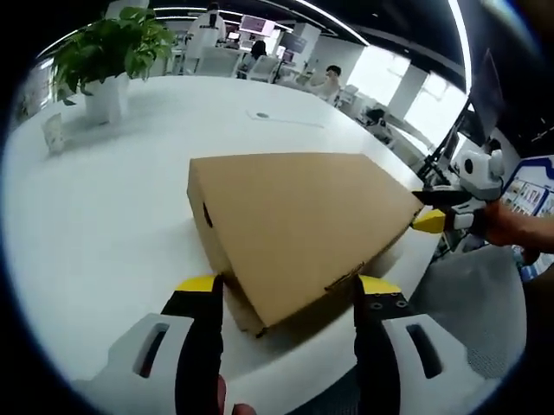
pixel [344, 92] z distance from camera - 414.4 centimetres
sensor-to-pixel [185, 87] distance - 55.2 centimetres
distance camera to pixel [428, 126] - 351.7 centimetres
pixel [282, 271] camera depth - 10.0 centimetres
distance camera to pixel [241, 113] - 49.3 centimetres
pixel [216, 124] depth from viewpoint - 40.2 centimetres
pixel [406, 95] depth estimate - 368.9 centimetres
